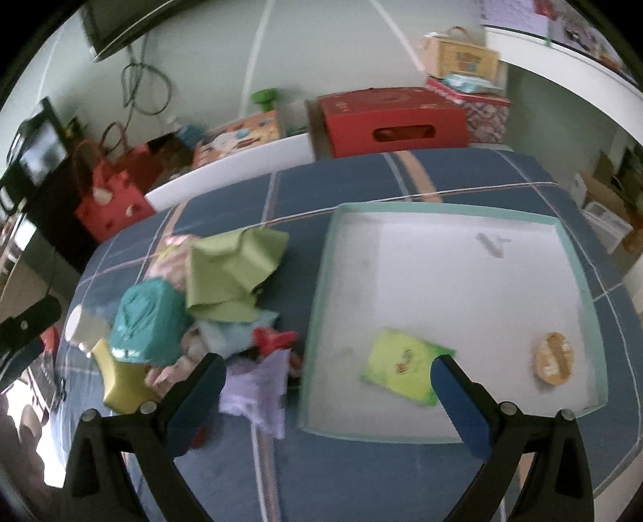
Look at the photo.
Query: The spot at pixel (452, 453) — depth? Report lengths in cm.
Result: 14.4 centimetres
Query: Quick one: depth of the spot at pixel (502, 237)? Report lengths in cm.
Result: 23.6 centimetres
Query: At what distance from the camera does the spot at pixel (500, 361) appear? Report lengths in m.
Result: 0.172 metres
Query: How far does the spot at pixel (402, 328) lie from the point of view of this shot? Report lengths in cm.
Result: 21.1 centimetres
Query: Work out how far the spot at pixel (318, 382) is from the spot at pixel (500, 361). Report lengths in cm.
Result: 16.4 centimetres
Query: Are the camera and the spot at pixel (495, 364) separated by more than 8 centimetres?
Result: yes
